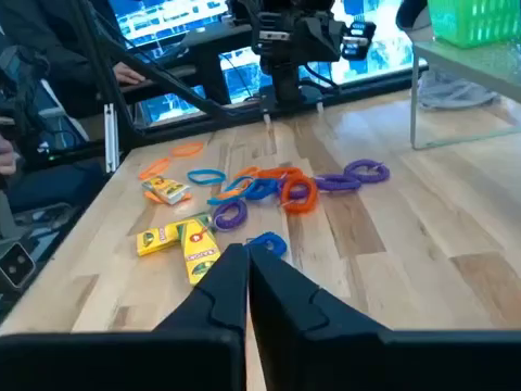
On the horizontal axis of the image, the gripper is positioned relative to the green basket at column 473, row 22 on the left.
Decreasing the gripper's distance from the yellow crayon box at column 157, row 239 requires a lateral move to the left.
If the robot picked up the green basket at column 473, row 22, it would carry it to the yellow crayon pack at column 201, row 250 by moving it to the left in the frame.
Gripper direction (vertical, image) to get away from the green basket at column 473, row 22: down.
